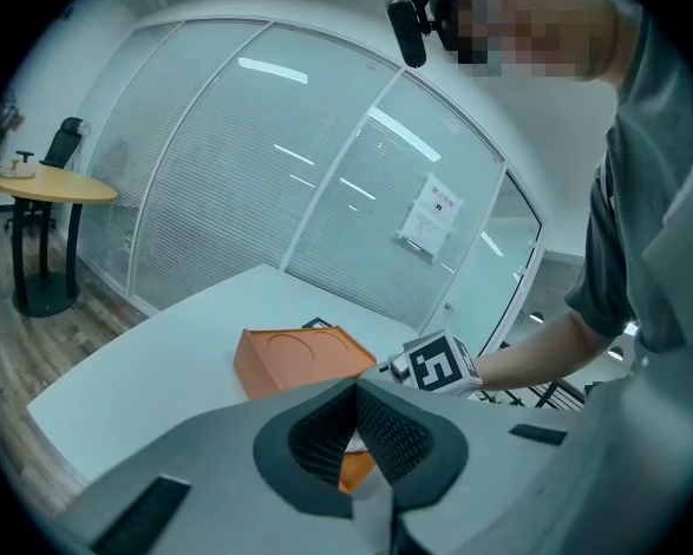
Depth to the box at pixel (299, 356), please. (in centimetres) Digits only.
28.5

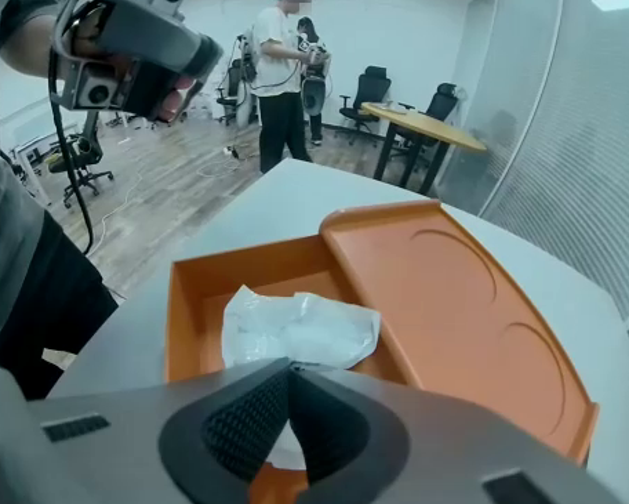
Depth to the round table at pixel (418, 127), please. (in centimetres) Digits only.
107.5

